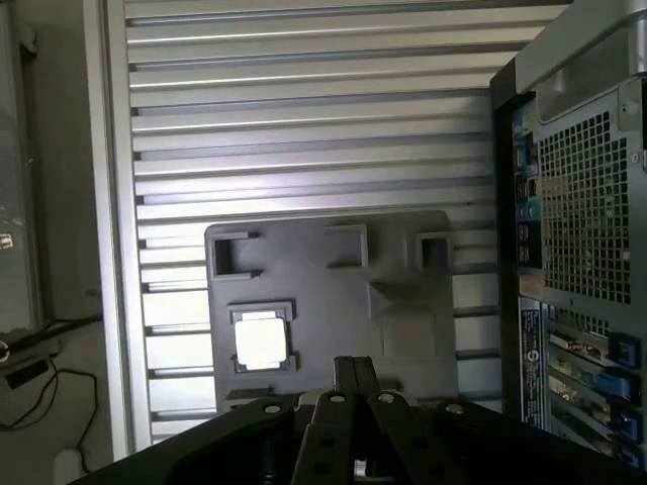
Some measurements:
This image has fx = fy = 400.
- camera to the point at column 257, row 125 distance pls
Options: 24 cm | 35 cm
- 35 cm
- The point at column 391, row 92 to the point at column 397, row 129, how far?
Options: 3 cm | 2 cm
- 3 cm
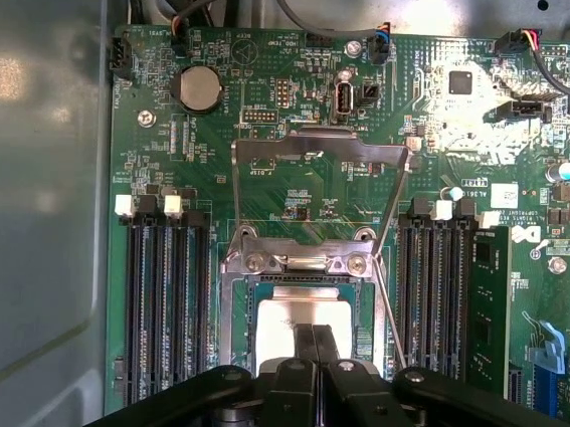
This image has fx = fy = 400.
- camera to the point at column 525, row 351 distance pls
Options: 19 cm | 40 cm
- 19 cm
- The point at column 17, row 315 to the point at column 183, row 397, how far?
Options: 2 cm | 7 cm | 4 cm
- 7 cm
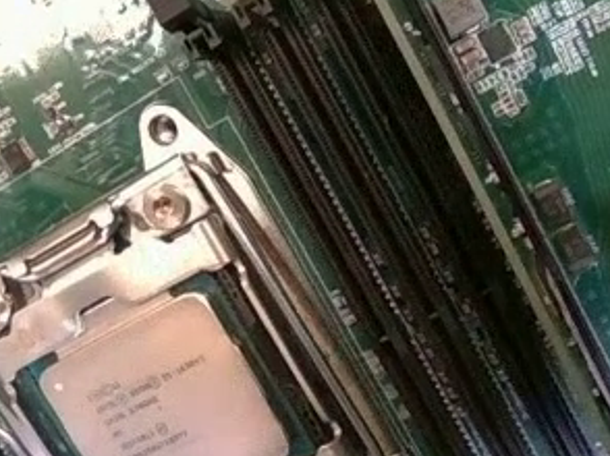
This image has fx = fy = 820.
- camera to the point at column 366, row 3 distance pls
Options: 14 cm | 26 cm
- 14 cm
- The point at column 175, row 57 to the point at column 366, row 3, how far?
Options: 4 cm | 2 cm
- 4 cm
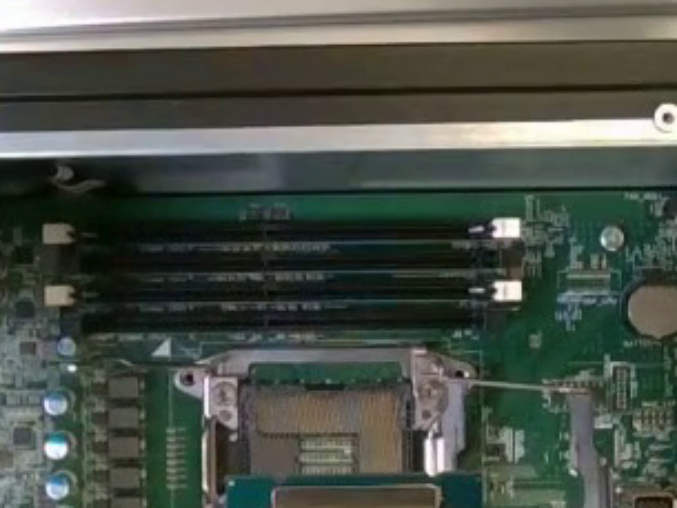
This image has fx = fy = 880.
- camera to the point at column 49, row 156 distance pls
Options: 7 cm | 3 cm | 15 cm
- 15 cm
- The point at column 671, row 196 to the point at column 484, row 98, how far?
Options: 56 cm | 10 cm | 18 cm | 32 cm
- 18 cm
